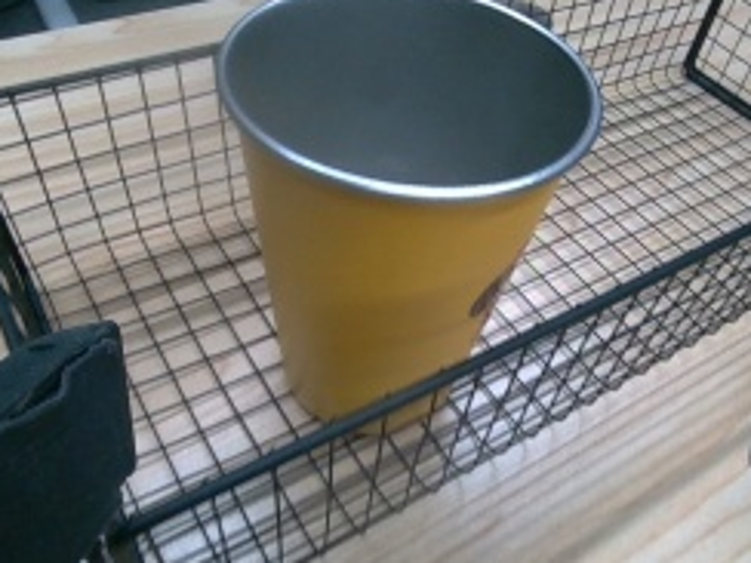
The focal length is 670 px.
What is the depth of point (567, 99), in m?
0.160
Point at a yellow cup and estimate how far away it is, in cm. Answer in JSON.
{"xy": [413, 103], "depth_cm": 19.7}
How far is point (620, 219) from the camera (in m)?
0.293
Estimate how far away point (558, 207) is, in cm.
29.5
